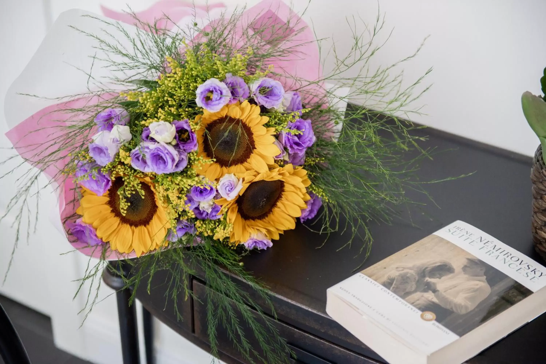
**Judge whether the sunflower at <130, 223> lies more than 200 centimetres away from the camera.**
no

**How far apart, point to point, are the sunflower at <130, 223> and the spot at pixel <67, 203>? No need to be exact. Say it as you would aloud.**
eight centimetres

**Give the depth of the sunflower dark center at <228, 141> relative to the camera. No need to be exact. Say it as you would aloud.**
eighty-one centimetres

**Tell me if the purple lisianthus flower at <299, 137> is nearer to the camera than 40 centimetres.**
no

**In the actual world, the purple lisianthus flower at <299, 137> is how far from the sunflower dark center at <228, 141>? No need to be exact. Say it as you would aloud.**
eight centimetres

